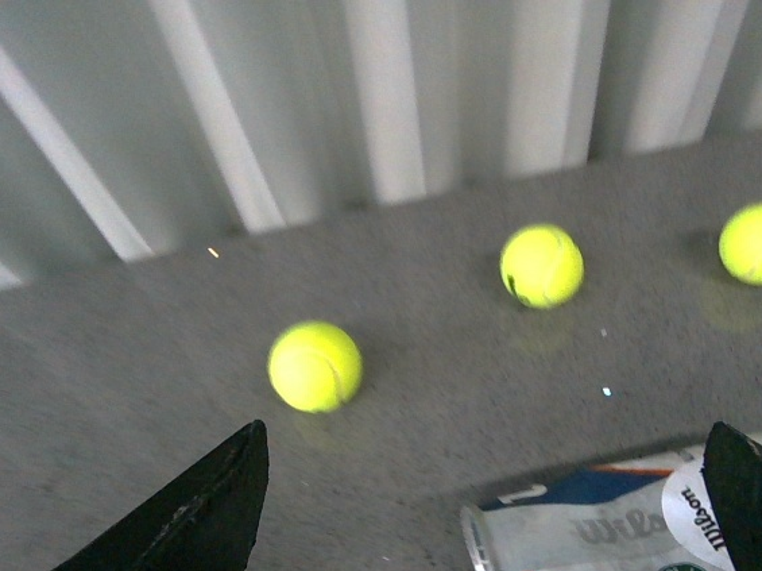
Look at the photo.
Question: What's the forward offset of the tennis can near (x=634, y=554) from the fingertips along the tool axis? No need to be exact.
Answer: 11 centimeters ahead.

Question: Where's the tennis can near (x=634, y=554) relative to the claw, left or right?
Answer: I'm going with right.

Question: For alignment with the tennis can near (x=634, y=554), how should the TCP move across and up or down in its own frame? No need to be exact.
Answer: You'd move 10 centimeters right and 17 centimeters down.

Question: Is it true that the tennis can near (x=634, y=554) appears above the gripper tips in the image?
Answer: No.

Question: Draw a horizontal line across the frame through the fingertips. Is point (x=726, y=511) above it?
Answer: No.

